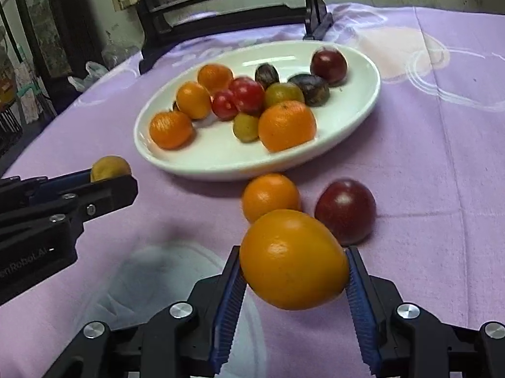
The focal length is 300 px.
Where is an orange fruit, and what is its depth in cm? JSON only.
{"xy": [287, 124], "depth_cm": 22.1}
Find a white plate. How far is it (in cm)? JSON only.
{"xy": [214, 155], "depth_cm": 26.2}
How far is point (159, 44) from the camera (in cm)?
53.7
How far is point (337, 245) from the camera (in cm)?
10.6
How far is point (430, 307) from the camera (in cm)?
14.4
